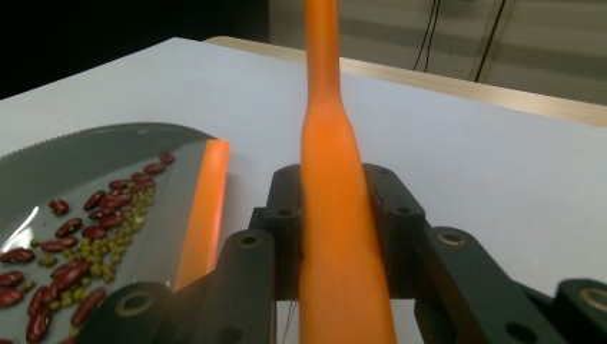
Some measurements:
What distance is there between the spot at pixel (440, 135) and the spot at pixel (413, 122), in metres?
0.030m

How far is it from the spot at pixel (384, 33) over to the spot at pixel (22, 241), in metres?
1.447m

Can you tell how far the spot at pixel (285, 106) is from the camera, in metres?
0.342m

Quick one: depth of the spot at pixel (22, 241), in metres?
0.183m

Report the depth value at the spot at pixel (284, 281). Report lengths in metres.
0.079m

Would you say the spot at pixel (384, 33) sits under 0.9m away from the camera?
No

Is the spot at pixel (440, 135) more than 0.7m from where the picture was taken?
No

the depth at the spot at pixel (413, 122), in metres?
0.308m

